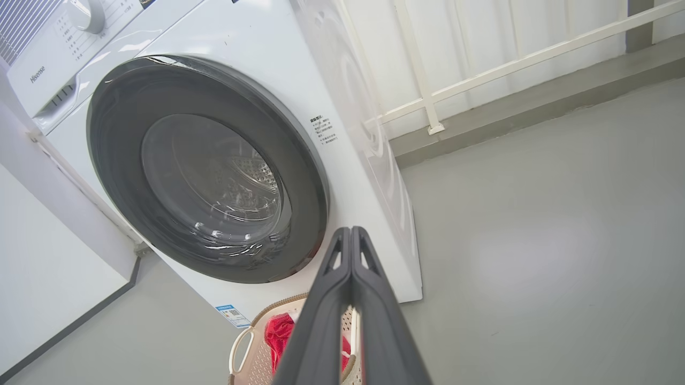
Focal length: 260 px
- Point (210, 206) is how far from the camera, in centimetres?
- 62.2 centimetres
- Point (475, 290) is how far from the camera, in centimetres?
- 57.4 centimetres
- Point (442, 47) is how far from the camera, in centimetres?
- 113.6 centimetres
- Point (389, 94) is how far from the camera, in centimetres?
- 126.1 centimetres
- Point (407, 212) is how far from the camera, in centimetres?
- 76.7 centimetres
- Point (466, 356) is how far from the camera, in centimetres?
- 47.4 centimetres
